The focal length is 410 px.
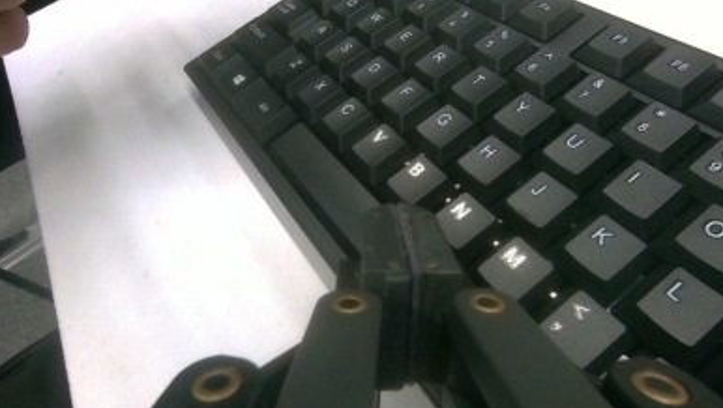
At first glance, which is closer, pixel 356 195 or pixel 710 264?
pixel 710 264

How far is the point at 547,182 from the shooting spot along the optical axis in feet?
0.36

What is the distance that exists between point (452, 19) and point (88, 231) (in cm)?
16.8

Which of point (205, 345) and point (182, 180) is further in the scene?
point (182, 180)

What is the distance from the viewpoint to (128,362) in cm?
13.1

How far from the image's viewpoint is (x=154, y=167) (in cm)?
17.8

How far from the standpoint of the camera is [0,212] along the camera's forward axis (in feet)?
3.79

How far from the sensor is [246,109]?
158mm

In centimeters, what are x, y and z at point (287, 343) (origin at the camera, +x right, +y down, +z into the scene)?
(-2.2, 4.2, 12.3)

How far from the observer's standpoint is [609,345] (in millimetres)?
86

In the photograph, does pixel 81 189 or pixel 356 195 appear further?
pixel 81 189

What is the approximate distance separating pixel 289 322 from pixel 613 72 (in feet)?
0.42

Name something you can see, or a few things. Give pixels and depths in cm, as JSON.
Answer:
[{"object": "space bar", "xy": [323, 176], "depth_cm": 13.1}]

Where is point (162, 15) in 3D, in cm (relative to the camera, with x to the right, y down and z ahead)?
(-12.3, -11.6, 24.9)

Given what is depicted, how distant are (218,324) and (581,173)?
11.7 centimetres

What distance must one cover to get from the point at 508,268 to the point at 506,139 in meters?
0.04

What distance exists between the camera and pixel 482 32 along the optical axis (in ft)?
0.49

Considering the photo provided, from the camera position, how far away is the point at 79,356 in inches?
5.35
